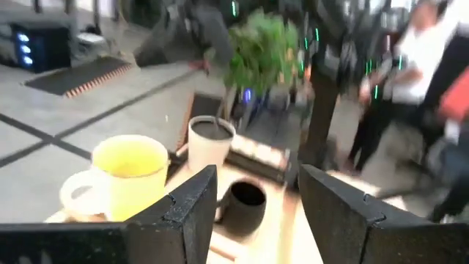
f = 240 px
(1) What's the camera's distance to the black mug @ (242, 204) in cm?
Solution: Around 50.4 centimetres
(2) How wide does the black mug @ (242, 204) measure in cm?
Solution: Around 10.4 centimetres
